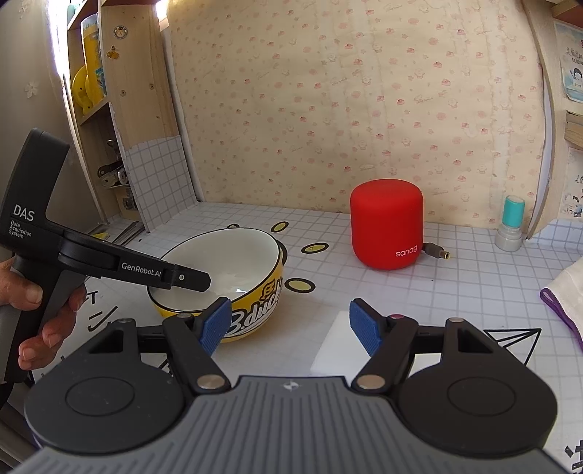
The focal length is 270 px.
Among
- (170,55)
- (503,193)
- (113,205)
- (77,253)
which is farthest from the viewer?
(113,205)

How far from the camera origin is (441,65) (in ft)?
0.775

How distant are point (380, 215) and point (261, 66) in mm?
277

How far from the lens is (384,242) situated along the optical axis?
0.253 meters

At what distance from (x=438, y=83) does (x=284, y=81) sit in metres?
0.208

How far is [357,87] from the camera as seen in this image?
30.3 centimetres

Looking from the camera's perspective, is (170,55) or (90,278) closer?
(90,278)

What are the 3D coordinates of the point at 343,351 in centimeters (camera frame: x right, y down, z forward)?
(4.0, 8.8, 19.5)

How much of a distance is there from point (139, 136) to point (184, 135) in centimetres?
9.9

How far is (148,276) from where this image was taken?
159 millimetres

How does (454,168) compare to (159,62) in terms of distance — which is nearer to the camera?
(454,168)

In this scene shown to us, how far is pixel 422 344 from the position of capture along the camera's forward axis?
8.3 centimetres

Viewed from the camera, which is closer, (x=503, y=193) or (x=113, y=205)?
(x=503, y=193)

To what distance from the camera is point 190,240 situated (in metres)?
0.255

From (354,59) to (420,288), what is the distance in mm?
279

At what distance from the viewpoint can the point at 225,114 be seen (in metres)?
0.416

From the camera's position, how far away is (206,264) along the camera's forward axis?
10.17 inches

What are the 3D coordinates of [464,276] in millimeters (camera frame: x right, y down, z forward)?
(180, 41, 241)

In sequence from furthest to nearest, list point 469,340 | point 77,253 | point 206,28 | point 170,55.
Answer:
point 170,55 → point 206,28 → point 77,253 → point 469,340

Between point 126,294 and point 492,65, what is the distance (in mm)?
529

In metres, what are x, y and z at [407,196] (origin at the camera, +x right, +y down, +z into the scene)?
(0.110, -0.040, 0.242)

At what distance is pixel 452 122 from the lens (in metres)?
0.266

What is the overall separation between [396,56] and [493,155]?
0.170 m
